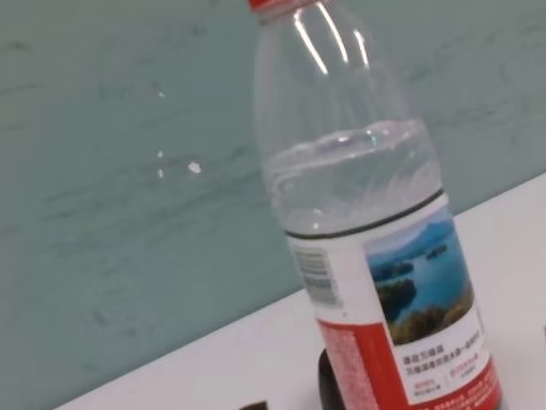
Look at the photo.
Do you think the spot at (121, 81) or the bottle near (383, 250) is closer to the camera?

The bottle near (383, 250).

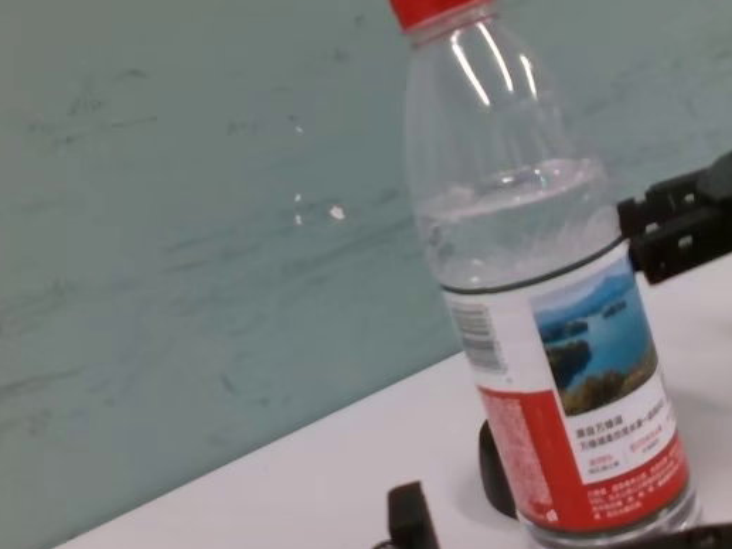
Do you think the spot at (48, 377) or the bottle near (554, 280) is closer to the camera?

The bottle near (554, 280).

